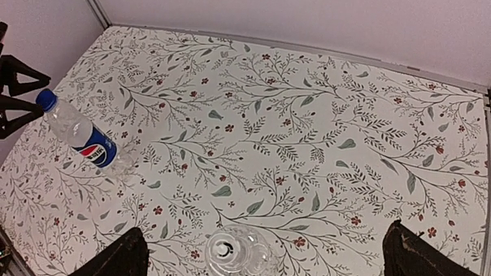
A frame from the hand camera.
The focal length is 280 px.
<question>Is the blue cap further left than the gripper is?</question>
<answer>Yes.</answer>
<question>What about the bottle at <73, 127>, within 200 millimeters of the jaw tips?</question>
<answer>No.</answer>
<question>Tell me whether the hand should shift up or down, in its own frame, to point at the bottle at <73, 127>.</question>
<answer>down</answer>
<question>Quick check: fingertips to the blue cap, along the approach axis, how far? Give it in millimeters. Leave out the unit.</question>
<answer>219</answer>
